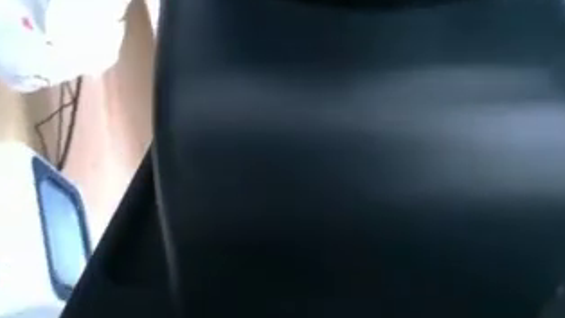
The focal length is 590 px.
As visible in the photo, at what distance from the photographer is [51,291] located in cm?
29.8

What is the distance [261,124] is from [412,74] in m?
0.01

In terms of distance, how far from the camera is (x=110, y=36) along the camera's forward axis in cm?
56.4

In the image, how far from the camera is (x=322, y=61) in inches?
1.89

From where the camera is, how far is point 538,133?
49 millimetres

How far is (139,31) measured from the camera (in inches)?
31.68

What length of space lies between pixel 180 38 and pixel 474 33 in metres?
0.03

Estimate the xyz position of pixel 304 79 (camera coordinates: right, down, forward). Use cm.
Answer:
(0.2, -0.6, 4.7)

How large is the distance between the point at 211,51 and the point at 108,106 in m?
0.76

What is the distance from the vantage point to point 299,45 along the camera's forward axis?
48mm

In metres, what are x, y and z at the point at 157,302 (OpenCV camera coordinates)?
(-0.017, 0.019, 0.081)

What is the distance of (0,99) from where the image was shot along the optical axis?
0.51 meters

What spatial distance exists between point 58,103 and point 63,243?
1.470ft

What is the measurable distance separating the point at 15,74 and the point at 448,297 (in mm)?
477

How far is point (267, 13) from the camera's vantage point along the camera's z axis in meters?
0.05

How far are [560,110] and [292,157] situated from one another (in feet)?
0.07

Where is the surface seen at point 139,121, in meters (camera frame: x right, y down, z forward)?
(-0.188, -0.050, 0.771)

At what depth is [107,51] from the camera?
1.822 feet
